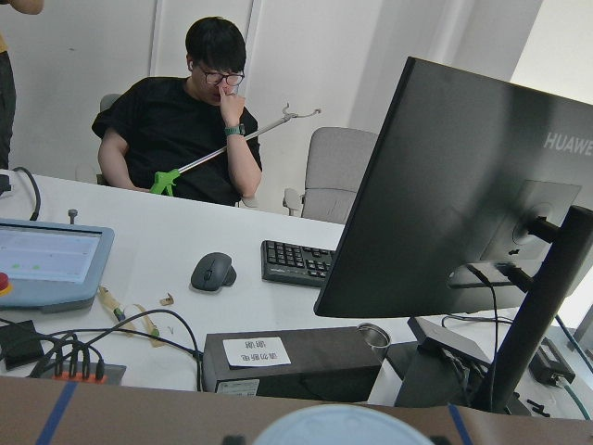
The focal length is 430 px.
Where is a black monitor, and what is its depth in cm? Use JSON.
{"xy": [478, 157], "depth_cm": 47.2}
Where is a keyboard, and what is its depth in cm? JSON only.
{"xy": [287, 263], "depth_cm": 86.0}
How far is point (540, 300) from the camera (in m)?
0.535
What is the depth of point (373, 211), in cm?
46.5
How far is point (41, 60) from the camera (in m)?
1.977
